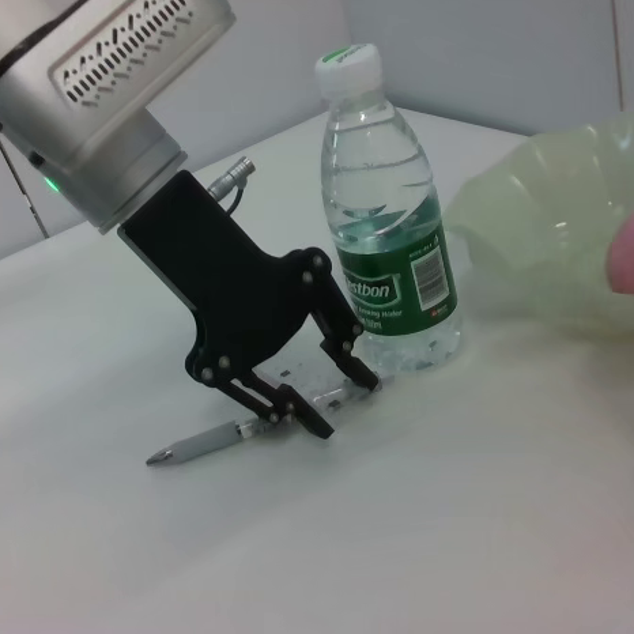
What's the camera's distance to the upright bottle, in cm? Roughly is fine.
42
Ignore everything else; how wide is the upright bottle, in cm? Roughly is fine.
6
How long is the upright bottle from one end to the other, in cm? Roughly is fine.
18
